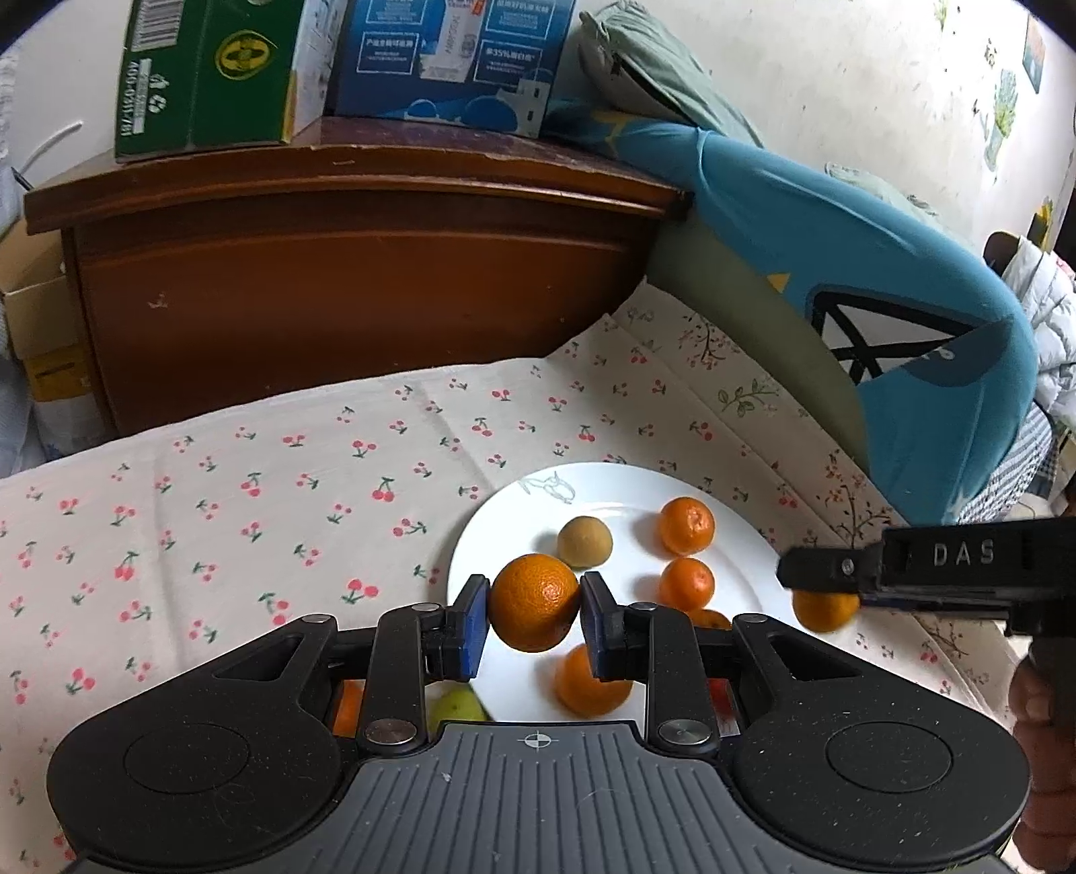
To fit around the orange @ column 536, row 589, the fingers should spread 2.6 centimetres.
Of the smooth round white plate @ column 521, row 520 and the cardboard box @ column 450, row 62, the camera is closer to the smooth round white plate.
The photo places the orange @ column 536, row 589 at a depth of 13.9 centimetres.
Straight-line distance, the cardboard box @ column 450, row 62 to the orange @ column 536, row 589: 53.2 centimetres.
